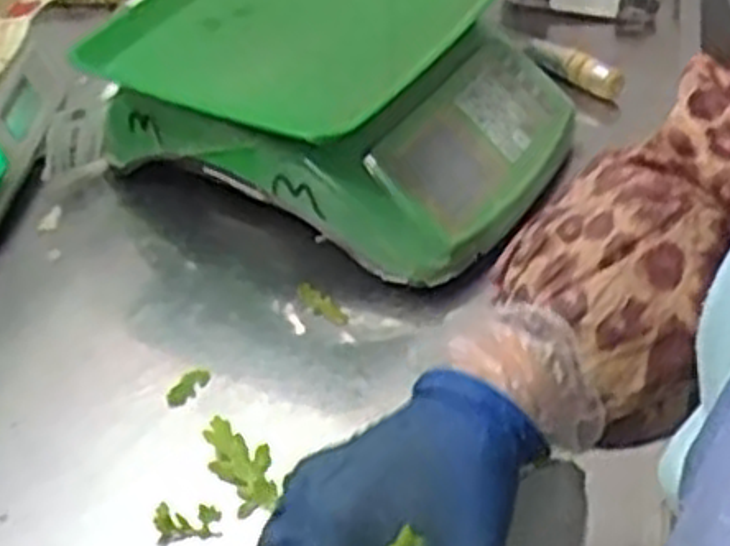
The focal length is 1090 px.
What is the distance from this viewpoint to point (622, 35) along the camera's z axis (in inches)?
38.38

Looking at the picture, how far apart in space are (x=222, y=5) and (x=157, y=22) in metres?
0.06

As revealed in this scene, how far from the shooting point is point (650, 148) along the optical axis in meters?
0.45

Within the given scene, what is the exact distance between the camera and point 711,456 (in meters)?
0.32

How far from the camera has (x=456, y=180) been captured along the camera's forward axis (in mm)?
711

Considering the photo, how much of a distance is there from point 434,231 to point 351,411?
12.6cm

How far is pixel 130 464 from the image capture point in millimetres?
598

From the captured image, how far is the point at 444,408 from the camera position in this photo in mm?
410

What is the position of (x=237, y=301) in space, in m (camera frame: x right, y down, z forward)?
(-0.081, 0.018, 0.704)

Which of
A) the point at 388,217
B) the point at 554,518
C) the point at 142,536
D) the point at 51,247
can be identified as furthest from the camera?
the point at 51,247

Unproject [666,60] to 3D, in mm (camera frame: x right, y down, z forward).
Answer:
(269, -189, 961)

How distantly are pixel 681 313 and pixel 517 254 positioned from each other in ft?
0.23

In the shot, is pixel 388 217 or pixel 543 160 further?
pixel 543 160

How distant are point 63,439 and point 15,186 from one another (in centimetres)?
25.3

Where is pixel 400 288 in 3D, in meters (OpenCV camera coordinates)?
(0.023, 0.010, 0.698)

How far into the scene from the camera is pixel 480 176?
0.73 meters

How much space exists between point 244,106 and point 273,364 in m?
0.18

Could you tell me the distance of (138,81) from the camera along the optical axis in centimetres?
72.8

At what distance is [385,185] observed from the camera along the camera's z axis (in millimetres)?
690

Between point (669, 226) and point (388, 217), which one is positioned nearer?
point (669, 226)

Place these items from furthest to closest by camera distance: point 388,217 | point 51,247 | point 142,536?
point 51,247
point 388,217
point 142,536

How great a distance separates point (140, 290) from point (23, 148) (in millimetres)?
168

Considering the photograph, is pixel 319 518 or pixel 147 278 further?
pixel 147 278
